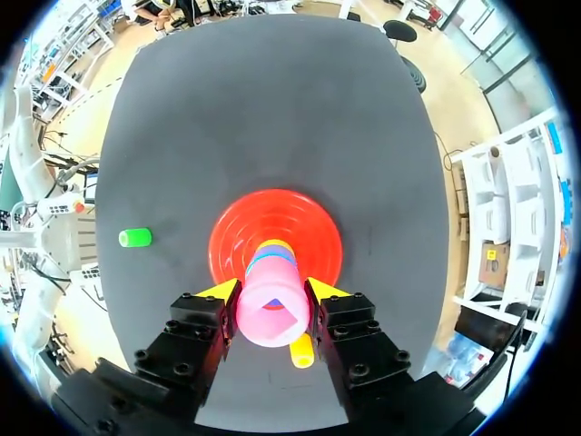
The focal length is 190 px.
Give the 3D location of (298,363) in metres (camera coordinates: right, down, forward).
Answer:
(0.023, 0.191, 0.186)

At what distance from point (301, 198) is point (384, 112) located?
215 millimetres

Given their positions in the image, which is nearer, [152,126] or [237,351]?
[237,351]

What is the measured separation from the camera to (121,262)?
0.246 metres

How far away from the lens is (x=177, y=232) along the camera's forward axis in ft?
0.817

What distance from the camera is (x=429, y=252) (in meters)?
0.239

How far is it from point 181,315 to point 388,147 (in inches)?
12.51

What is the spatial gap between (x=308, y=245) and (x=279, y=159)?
12.0 cm

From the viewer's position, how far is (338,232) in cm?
22.6

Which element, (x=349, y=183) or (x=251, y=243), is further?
(x=349, y=183)

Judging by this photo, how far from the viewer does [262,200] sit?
9.03 inches

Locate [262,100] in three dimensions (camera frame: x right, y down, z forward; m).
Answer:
(-0.026, -0.174, 0.261)

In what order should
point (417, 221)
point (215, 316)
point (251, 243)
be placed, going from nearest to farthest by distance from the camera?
point (215, 316) < point (251, 243) < point (417, 221)

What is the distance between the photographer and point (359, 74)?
0.262m

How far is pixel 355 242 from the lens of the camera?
0.802 feet

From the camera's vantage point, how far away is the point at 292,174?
252mm

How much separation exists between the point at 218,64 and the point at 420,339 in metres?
0.648
